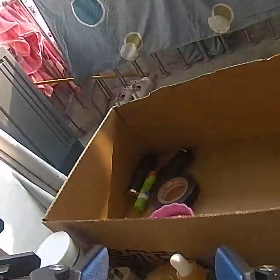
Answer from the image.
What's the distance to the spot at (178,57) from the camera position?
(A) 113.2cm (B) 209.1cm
B
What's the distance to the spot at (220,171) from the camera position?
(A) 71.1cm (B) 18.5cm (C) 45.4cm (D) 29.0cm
C
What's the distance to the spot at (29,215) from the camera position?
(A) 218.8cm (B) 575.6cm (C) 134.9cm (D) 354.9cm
C
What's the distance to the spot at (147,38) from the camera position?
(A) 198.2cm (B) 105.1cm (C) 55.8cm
A
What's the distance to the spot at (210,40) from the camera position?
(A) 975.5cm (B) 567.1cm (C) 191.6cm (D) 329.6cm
C
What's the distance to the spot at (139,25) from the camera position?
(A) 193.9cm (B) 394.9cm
A
